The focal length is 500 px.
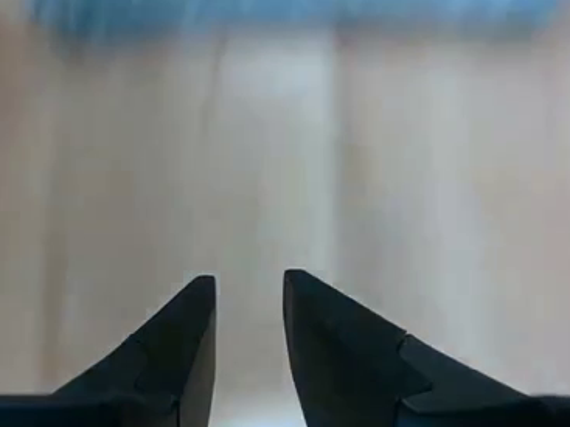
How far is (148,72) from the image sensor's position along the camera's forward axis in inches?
6.02

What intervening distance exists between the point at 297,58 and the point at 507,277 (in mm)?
96

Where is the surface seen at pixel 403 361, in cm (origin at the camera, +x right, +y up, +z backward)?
(1.5, -2.0, -7.0)

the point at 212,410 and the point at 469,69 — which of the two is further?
the point at 469,69

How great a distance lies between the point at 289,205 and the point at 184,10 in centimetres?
7.1

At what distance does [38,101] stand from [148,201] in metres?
0.046

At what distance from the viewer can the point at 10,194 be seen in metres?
0.138

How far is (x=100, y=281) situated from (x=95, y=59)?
6.9 cm

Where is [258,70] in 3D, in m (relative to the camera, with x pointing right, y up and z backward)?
(-0.009, 0.046, -0.161)

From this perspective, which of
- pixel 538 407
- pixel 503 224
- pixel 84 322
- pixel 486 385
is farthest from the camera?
pixel 503 224

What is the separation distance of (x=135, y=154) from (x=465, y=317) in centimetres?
11.3

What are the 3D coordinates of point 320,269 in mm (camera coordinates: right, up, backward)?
(10, -17, -156)

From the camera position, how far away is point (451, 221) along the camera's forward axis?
0.168 metres

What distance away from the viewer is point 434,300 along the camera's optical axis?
0.533 feet

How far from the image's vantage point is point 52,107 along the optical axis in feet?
0.474

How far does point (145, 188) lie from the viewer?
0.484 ft

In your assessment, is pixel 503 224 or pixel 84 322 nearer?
pixel 84 322

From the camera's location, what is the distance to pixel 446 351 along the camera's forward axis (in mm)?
161

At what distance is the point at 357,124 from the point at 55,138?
9.5 cm

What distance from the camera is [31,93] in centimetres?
14.4

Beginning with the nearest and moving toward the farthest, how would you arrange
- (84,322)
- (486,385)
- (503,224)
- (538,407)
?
(538,407) → (486,385) → (84,322) → (503,224)

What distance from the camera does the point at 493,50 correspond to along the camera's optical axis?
0.181 meters
